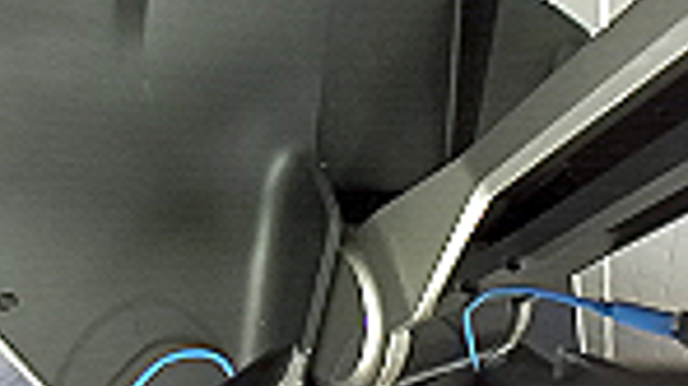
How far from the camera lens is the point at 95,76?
8.75 inches

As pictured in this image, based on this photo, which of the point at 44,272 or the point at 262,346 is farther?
the point at 262,346

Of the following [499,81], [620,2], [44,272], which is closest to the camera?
[44,272]

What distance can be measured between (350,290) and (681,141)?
0.641 ft

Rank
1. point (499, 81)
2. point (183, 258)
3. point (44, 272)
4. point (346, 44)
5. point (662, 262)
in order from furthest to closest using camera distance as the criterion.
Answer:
point (662, 262)
point (499, 81)
point (346, 44)
point (183, 258)
point (44, 272)

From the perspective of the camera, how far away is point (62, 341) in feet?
0.755

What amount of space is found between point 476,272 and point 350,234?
9.3 centimetres

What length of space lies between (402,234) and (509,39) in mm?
275

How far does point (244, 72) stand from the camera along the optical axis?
269 mm

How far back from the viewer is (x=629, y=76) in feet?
0.590

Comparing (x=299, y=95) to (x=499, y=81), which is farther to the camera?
(x=499, y=81)

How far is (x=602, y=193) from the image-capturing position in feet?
0.621

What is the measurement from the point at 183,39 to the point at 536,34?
0.373 meters

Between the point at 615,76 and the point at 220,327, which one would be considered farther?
the point at 220,327

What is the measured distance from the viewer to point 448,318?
0.963 feet

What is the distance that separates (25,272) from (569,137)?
28.4 centimetres

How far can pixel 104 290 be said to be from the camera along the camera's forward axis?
0.240 metres

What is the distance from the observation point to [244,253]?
0.939 feet

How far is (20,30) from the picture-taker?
20.1cm

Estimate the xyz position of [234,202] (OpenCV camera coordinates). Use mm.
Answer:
(-73, 6, 277)

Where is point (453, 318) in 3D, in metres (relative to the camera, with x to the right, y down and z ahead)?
(0.079, 0.090, 0.297)

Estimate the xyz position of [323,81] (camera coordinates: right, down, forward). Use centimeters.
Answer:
(-1.7, -9.1, 34.1)

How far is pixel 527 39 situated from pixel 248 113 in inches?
12.84
